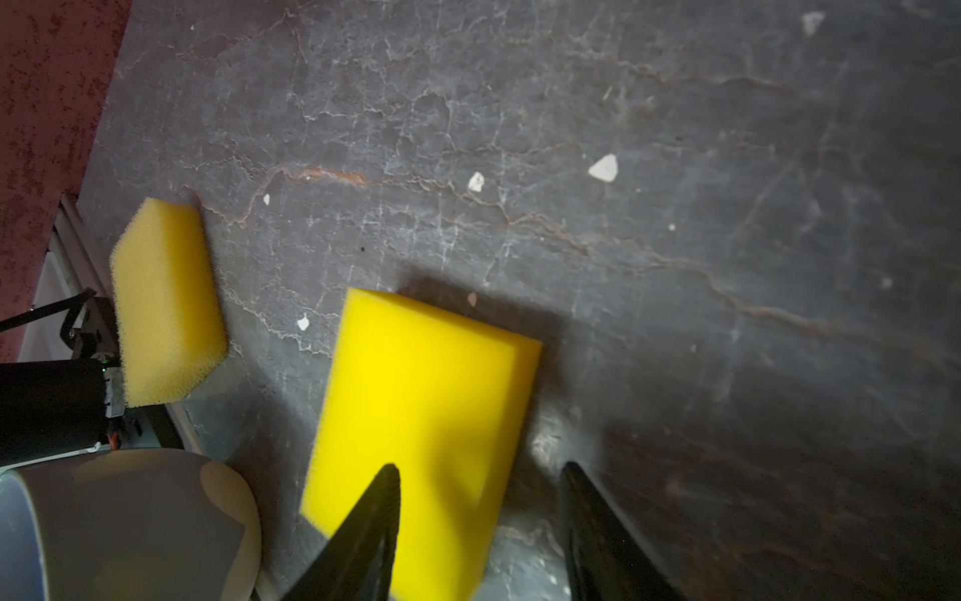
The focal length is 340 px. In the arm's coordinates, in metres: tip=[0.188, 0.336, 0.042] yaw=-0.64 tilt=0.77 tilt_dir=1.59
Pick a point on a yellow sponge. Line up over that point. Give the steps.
Yellow sponge: pixel (165, 297)
Going straight down, the gripper lands at: (477, 480)
Error right in the image ≈ -0.208 m
Error up in the image ≈ 0.060 m
Image right, in the arm's axes = (cos(yaw), sin(yaw)) = (cos(-0.64), sin(-0.64)) = (0.802, -0.597)
Image up, in the arm's axes = (-sin(yaw), cos(yaw)) = (0.597, 0.802)
Move = error right × image right + error up × image up = -0.208 × (0.802, -0.597) + 0.060 × (0.597, 0.802) = (-0.131, 0.172) m
Goal = tip + move = (0.188, 0.336) + (-0.131, 0.172) = (0.057, 0.508) m
Length of the move = √((-0.131)² + 0.172²) = 0.216 m
Lined up before the move (within 0.02 m)? 0.216 ≥ 0.02, so no
